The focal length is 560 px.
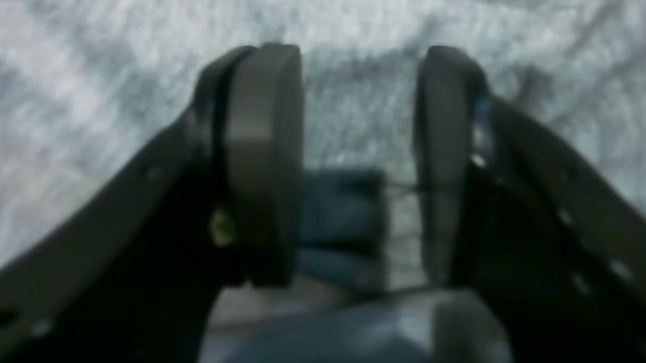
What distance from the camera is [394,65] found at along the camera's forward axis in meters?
0.11

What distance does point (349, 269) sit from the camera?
11.0 centimetres

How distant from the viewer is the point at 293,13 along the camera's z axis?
0.11 m

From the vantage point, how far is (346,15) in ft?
0.35

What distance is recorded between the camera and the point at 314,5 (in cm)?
10.9

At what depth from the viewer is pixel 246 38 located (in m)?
0.11

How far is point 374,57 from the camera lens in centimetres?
10.7

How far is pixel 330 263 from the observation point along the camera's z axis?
11.0 centimetres

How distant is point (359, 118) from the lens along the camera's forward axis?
0.358 feet
